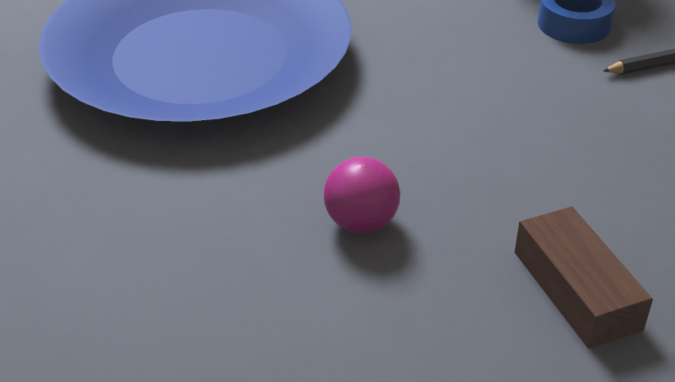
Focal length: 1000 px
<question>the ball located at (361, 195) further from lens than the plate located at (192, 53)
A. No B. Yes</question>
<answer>A</answer>
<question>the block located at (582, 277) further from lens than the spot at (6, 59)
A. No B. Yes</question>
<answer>A</answer>
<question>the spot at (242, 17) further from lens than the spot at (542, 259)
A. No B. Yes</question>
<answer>B</answer>
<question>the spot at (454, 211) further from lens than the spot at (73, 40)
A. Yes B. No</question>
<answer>B</answer>
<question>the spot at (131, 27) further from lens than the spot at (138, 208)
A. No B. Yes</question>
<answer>B</answer>
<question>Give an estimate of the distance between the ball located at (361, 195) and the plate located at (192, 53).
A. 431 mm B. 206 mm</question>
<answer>B</answer>
